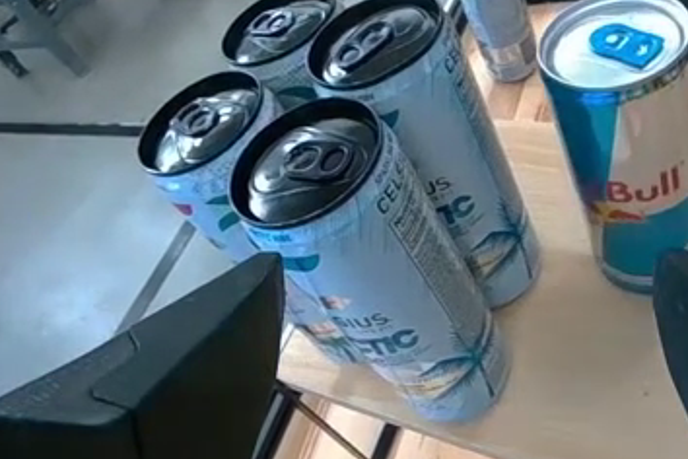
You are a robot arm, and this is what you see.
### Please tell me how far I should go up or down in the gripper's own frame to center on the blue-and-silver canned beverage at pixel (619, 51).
Up 22 millimeters

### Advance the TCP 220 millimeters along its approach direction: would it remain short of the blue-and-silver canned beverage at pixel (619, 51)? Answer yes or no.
No

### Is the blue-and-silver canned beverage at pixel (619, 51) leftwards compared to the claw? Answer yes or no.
No

